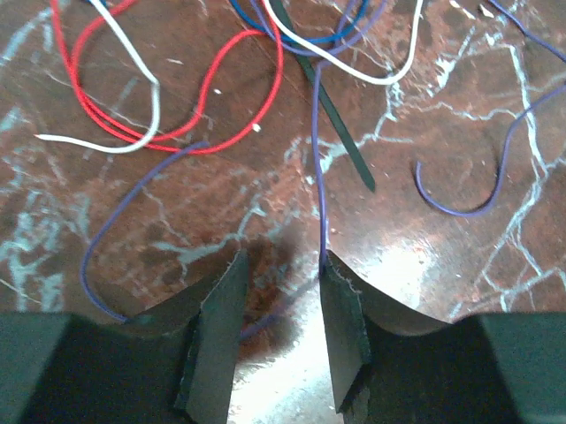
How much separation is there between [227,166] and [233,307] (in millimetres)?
74

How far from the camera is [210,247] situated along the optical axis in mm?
157

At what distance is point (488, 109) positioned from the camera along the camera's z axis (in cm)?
20.0

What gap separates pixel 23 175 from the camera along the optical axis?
5.54 inches

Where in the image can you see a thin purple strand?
[318,159]

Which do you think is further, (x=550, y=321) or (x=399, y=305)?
(x=399, y=305)

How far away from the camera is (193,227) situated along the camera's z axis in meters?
0.16

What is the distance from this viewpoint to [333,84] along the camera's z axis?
0.18m

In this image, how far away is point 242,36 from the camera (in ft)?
0.55

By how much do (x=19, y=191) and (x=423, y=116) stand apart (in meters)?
0.20

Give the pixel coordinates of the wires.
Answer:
(156, 108)

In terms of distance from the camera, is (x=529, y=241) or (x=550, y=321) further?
(x=529, y=241)

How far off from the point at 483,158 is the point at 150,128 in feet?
0.59

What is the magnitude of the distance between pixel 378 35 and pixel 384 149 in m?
0.06

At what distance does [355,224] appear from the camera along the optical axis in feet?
0.57

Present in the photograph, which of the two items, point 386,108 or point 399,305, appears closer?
point 399,305

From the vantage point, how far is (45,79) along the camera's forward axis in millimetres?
146

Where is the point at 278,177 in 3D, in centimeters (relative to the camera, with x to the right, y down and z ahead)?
(-0.3, -1.7, 16.7)

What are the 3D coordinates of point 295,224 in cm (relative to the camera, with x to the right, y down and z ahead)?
(0.6, 0.6, 16.7)
